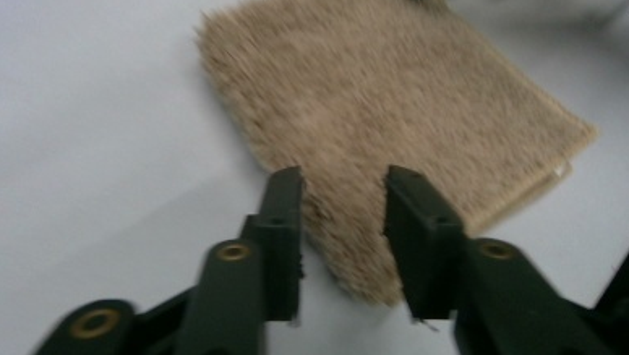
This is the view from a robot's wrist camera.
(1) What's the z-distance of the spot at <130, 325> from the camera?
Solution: 2.1 inches
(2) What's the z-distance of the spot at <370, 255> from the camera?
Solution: 3.7 inches
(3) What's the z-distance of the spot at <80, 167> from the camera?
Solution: 5.0 inches
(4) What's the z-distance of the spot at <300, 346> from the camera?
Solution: 4.6 inches
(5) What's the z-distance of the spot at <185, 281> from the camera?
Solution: 4.7 inches
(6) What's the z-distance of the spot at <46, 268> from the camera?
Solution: 4.4 inches
